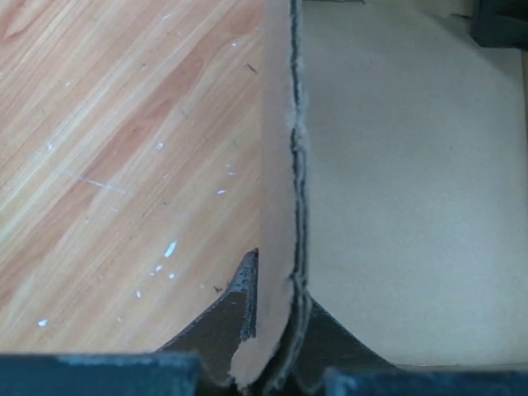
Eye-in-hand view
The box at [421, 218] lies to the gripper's right.
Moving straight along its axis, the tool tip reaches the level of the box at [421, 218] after 6.9 centimetres.
